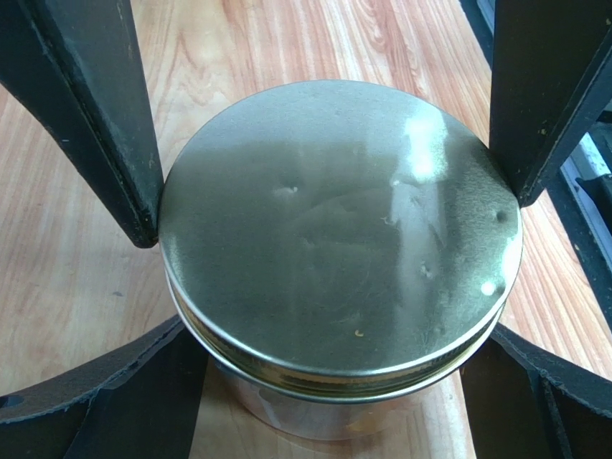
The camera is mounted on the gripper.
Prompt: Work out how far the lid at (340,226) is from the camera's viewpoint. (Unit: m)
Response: 0.100 meters.

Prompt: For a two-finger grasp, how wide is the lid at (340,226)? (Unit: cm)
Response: 8.1 centimeters.

